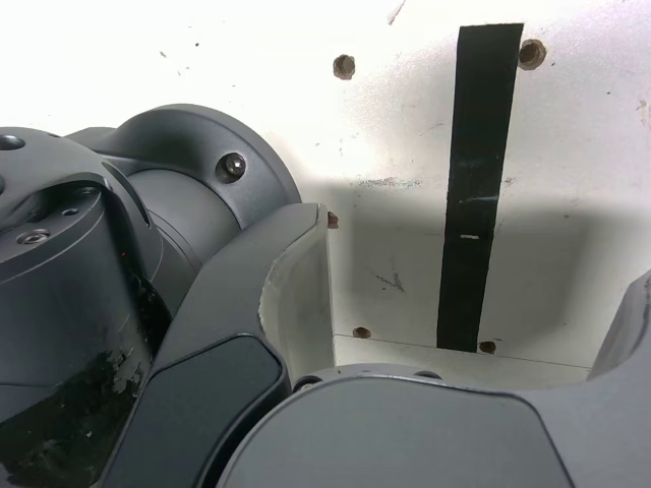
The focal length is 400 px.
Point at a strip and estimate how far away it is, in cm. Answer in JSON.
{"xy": [486, 48], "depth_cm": 13.4}
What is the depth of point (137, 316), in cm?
11.3
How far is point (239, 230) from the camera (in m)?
0.171
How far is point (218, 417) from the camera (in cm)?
6.1
